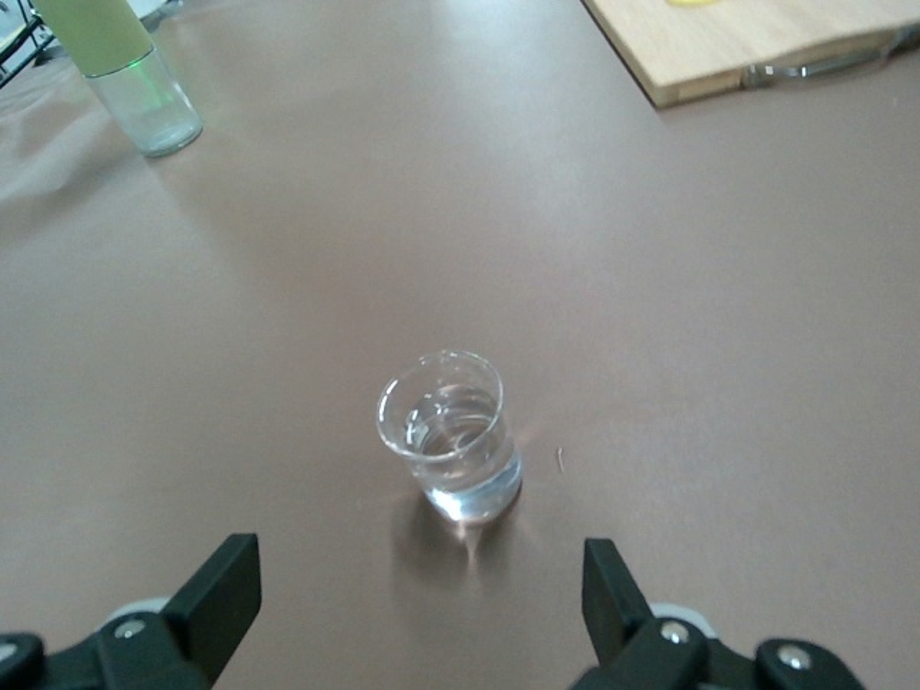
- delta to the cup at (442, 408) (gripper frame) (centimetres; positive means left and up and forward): +0, +2, +9
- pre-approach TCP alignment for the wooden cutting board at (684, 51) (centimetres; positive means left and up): -18, +25
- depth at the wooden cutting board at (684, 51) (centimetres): 42
